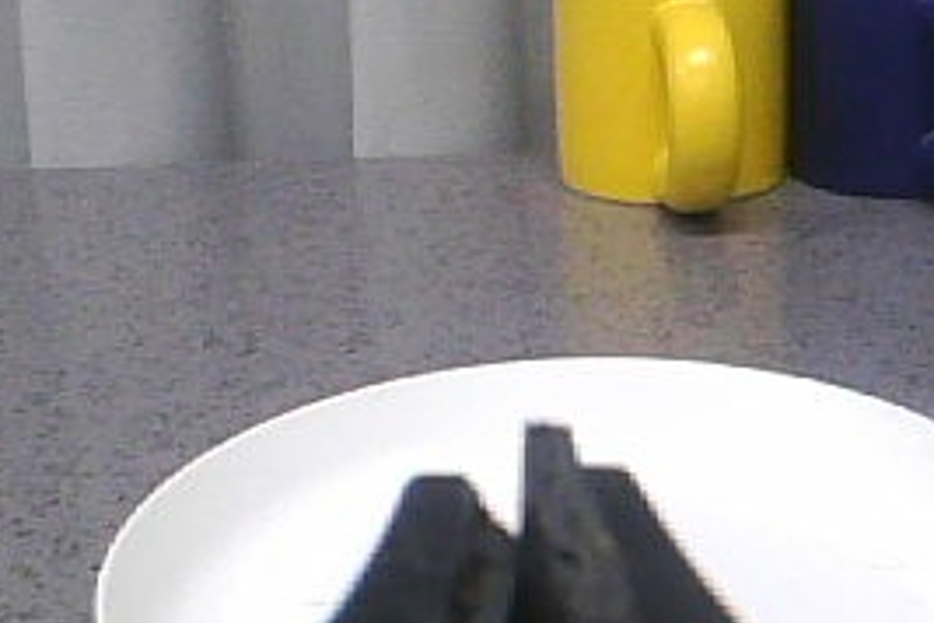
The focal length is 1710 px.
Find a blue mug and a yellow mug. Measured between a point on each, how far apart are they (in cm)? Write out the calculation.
Blue mug: pixel (907, 33), depth: about 60.5 cm
Yellow mug: pixel (666, 40), depth: about 59.6 cm
Gap across the image: about 8.6 cm
Depth gap = 60.5 - 59.6 = 0.9 cm
Distance = sqrt(gap across the image^2 + depth gap^2) = sqrt(8.6^2 + 0.9^2) = 8.6 cm
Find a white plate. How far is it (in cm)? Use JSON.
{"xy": [883, 551], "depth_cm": 35.9}
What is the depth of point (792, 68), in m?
0.646
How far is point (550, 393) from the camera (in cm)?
42.4
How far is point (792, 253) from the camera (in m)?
0.571
